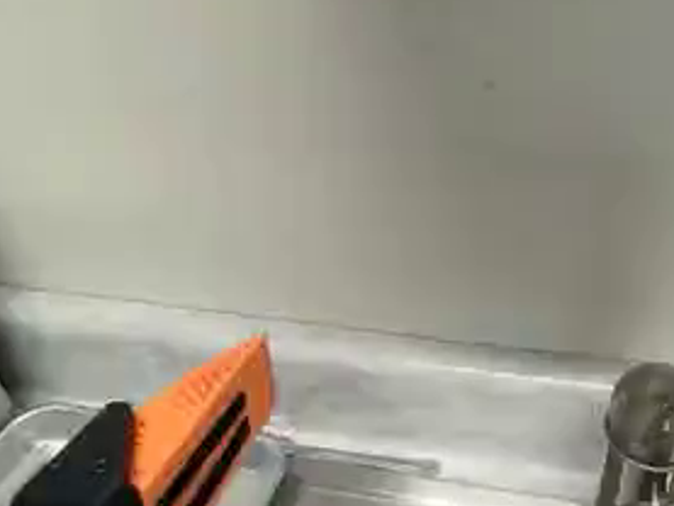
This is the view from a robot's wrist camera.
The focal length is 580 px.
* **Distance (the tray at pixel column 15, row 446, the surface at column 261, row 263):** 25.9 cm
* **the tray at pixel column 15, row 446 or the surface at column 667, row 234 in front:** the surface at column 667, row 234
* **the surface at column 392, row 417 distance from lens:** 46.8 cm
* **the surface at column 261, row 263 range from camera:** 46.0 cm
